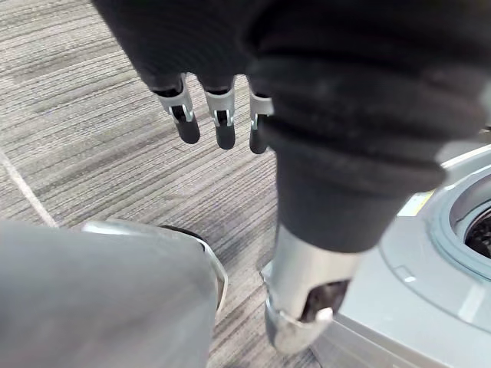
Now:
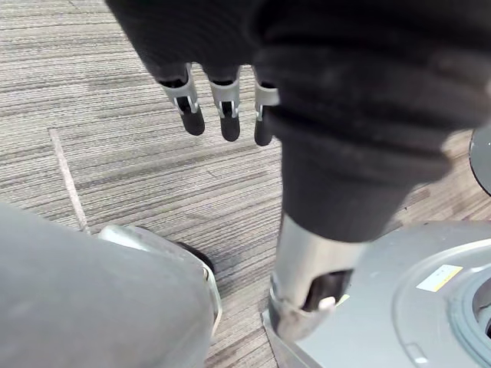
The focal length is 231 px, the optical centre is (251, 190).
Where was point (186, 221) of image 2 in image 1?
[165, 203]
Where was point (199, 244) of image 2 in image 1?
[184, 223]
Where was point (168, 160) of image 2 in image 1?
[127, 144]
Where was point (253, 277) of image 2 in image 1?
[245, 241]
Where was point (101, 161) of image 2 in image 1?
[54, 160]
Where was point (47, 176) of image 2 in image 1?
[0, 189]
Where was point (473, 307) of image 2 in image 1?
[450, 221]
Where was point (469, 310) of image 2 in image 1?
[447, 226]
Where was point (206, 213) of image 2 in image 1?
[184, 191]
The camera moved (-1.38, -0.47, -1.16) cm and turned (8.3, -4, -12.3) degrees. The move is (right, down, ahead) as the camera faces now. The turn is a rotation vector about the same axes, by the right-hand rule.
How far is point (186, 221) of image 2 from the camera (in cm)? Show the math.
Same point in image 1: (165, 203)
Lens distortion: small
Without the rotation = (165, 203) rotated by (-8.3, 4, 12.3) degrees = (178, 219)
Shift in x = 178 - 186 = -8 px, too small to triangulate
Depth ~ 47.7 cm
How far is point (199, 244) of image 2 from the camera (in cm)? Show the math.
Same point in image 1: (184, 223)
Lens distortion: small
Without the rotation = (184, 223) rotated by (-8.3, 4, 12.3) degrees = (190, 243)
Shift in x = 190 - 199 = -9 px, too small to triangulate
Depth ~ 48.0 cm
